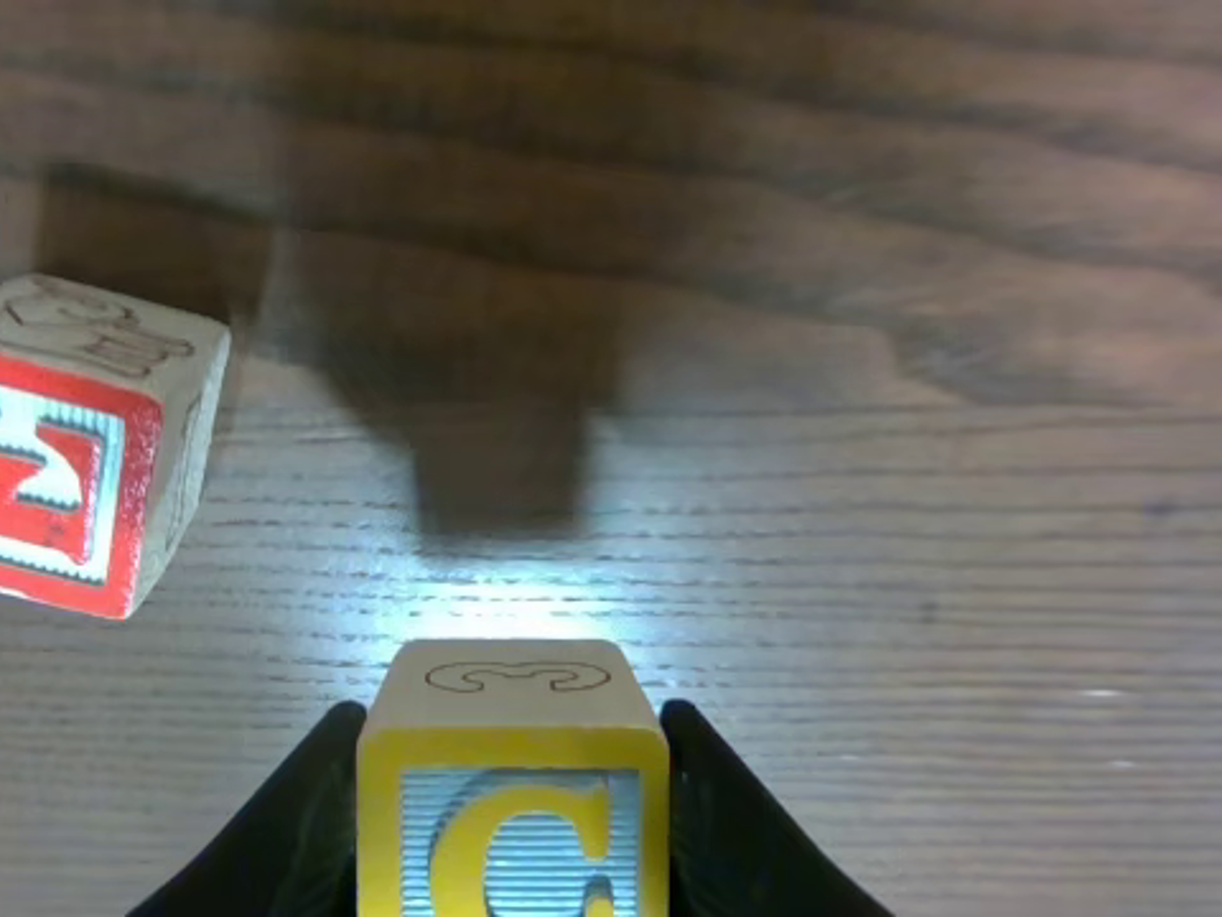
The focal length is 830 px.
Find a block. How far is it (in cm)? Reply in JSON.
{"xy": [52, 380], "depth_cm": 8.7}
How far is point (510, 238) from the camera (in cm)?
11.2
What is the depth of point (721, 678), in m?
0.140
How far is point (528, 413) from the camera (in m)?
0.121
